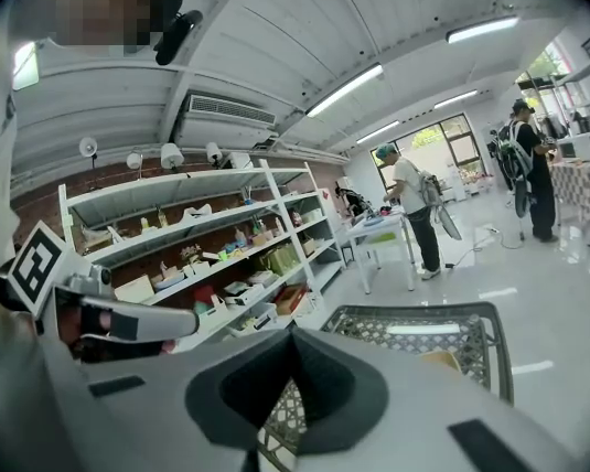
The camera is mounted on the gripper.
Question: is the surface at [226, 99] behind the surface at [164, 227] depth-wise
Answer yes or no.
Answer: Yes.

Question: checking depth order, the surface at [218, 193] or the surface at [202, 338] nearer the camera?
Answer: The surface at [202, 338].

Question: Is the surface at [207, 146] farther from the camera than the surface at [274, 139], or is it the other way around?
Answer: The surface at [274, 139].

